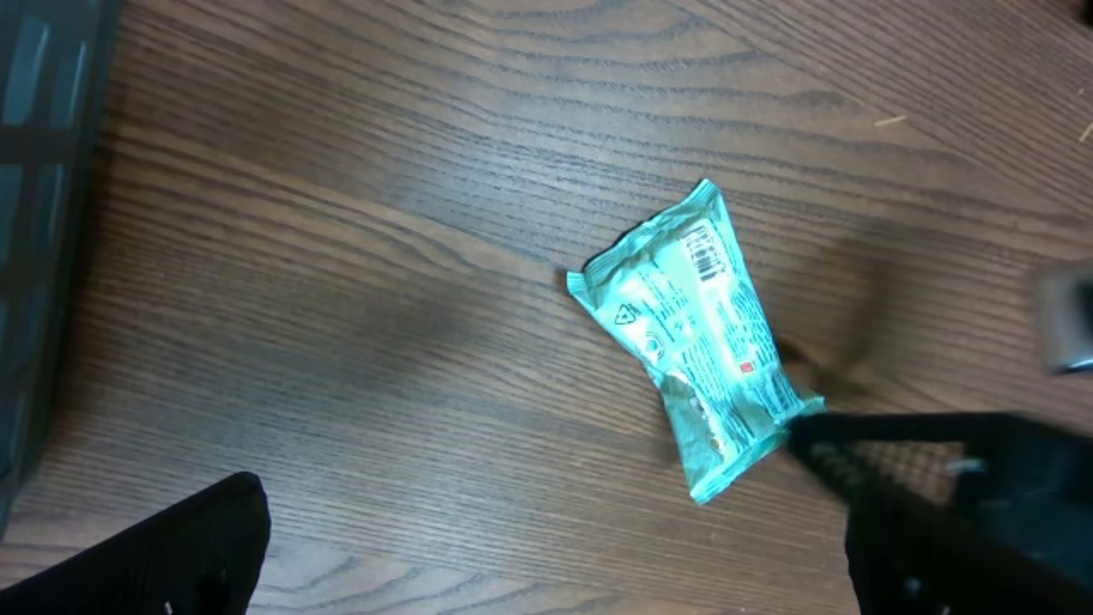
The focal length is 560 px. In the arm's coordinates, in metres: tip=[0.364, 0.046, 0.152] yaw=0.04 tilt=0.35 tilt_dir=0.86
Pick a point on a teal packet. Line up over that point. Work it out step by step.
Teal packet: at (666, 291)
Spot straight below the gripper: (460, 314)
Gap right in the picture: about 0.094 m
Gap up in the picture: about 0.009 m
Picture right, in the arm's axes = (cos(yaw), sin(yaw)) = (cos(0.04), sin(0.04)) = (0.999, 0.040)
Picture up, in the arm's axes = (-sin(yaw), cos(yaw)) = (-0.040, 0.999)
Move = gap right * picture right + gap up * picture up = 0.094 * (0.999, 0.040) + 0.009 * (-0.040, 0.999) = (0.094, 0.013) m
Goal = tip + move = (0.364, 0.046) + (0.094, 0.013) = (0.458, 0.059) m
Length of the move = sqrt(0.094^2 + 0.013^2) = 0.095 m
Lined up before the move (within 0.02 m)? 0.095 >= 0.02, so no
